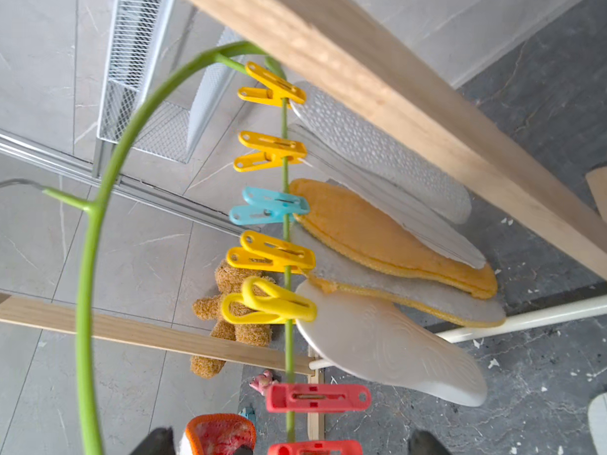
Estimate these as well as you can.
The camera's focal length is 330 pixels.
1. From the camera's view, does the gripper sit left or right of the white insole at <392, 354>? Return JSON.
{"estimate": "left"}
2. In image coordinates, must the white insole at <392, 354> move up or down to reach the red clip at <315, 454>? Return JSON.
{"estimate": "down"}
